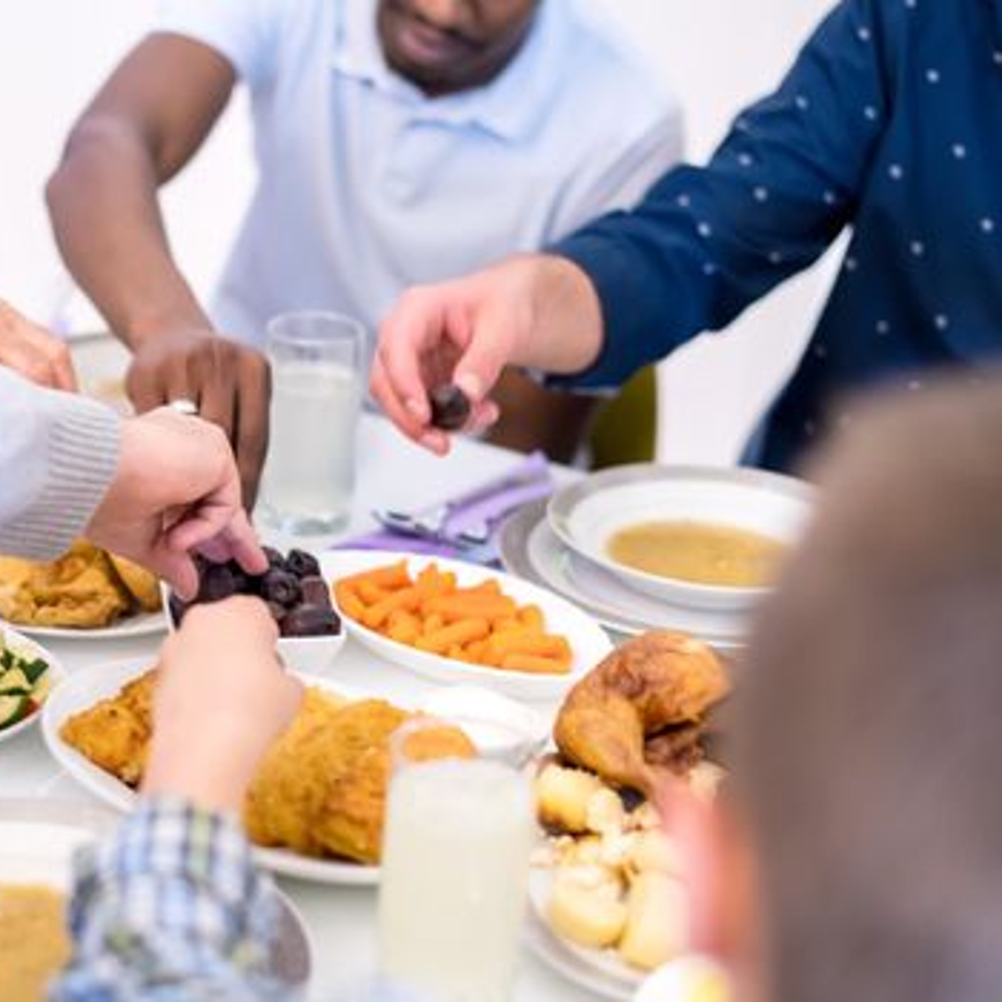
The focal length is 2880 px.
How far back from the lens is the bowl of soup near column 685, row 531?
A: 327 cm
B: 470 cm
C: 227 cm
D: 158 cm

C

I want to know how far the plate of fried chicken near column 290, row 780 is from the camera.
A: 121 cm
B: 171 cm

B

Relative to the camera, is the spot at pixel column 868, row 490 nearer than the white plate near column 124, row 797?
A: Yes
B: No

A

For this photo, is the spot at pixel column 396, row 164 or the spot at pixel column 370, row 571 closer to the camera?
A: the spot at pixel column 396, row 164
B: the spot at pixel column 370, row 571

B

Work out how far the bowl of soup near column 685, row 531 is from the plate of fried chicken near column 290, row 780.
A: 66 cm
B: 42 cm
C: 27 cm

A

